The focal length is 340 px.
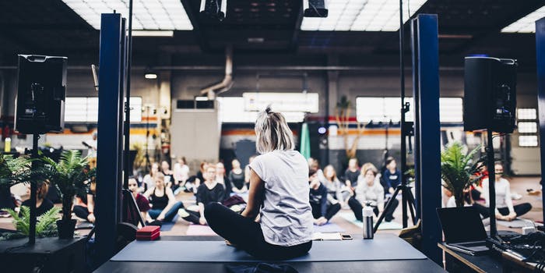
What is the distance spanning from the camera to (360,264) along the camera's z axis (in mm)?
2205

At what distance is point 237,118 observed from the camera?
11.4 meters

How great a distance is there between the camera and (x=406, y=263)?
2.24m

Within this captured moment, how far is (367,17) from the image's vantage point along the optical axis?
795 centimetres

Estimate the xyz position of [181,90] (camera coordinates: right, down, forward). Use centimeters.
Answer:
(-302, -154, 1120)

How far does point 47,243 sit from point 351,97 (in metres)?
10.1

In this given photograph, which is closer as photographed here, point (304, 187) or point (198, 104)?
point (304, 187)

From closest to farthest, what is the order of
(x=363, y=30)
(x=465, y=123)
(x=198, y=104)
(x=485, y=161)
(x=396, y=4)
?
(x=465, y=123) → (x=485, y=161) → (x=396, y=4) → (x=363, y=30) → (x=198, y=104)

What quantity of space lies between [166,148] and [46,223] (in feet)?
25.0

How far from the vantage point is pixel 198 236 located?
302cm

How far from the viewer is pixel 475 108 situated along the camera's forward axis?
8.35 ft

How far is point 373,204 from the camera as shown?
19.1ft

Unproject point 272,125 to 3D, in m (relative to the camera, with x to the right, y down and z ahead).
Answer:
(0.00, -0.08, 2.27)

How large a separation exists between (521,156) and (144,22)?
13.0 metres

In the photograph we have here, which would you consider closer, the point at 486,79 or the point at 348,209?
the point at 486,79

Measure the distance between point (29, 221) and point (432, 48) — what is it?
3789mm

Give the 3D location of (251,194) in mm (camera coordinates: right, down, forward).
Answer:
(-139, 376, 2184)

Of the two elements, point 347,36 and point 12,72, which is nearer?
point 347,36

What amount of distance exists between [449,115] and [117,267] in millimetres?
12063

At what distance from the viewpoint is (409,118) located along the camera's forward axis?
9.41 meters

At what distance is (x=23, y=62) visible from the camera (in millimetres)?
2773

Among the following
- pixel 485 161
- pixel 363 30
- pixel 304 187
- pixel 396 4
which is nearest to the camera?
pixel 304 187

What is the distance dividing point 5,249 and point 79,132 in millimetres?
9408
